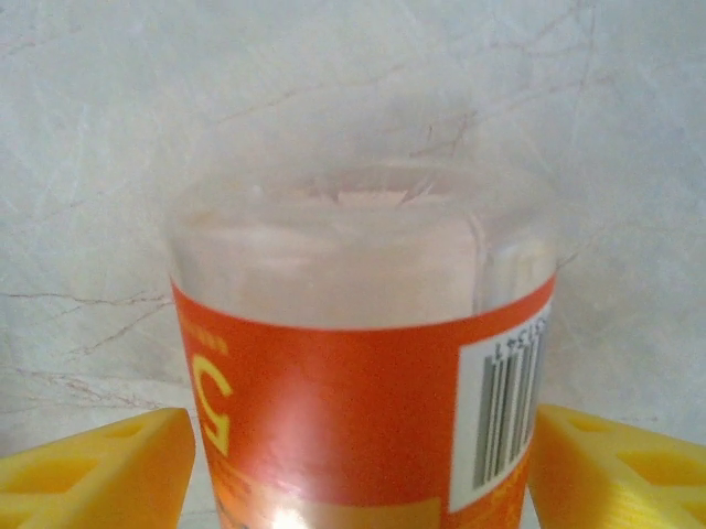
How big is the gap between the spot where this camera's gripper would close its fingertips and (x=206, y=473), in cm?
6.7

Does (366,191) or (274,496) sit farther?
(366,191)

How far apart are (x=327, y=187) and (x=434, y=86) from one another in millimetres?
33

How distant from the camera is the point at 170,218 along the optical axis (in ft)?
0.37

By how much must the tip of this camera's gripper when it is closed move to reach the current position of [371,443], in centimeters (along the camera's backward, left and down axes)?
(3.3, -0.2, -1.0)

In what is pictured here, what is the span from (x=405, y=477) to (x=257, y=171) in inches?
2.97

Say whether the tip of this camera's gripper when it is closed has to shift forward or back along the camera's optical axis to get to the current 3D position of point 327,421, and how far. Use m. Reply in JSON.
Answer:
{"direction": "back", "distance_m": 0.033}

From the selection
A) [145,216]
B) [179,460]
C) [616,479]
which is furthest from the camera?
[145,216]

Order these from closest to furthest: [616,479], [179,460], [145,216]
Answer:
[616,479] → [179,460] → [145,216]

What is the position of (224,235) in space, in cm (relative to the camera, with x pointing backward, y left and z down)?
(-10.1, 2.9, -0.7)

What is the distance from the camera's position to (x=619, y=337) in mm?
104

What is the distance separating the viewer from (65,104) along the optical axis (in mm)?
107

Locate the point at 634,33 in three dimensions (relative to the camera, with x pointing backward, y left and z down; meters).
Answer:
(-0.087, -0.058, -0.047)

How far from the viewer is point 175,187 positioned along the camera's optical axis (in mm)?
109

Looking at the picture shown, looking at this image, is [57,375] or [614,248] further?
[57,375]

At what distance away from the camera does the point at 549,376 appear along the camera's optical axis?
109 mm

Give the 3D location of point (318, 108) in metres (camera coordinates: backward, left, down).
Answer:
(-0.100, 0.007, -0.036)

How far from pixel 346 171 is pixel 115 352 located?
0.09 metres

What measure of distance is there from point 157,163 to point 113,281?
0.04 m

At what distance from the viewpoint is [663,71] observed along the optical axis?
0.291ft

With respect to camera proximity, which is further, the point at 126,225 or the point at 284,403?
the point at 126,225

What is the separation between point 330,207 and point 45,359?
0.10 meters

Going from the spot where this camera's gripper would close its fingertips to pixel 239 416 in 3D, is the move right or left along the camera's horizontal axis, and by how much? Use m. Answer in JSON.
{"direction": "left", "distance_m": 0.018}

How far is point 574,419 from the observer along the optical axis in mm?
81

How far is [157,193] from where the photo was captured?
0.11 m

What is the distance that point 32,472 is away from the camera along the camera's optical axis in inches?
2.63

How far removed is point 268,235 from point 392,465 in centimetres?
5.4
